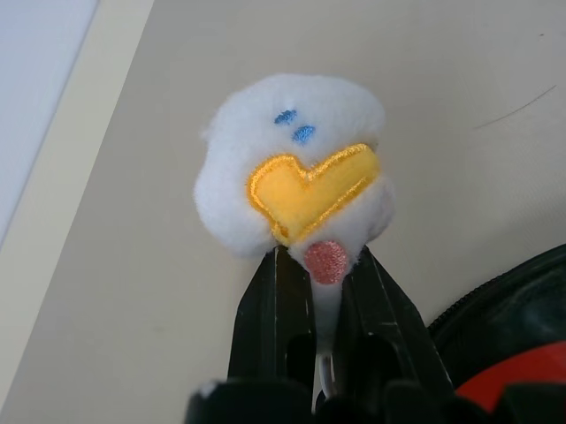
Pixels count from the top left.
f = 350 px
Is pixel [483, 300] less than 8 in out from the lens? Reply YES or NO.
YES
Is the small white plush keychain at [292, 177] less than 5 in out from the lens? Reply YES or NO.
YES
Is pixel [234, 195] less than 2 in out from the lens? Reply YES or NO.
NO
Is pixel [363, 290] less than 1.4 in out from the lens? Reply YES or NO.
NO
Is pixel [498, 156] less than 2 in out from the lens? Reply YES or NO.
NO
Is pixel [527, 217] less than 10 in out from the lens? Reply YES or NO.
YES
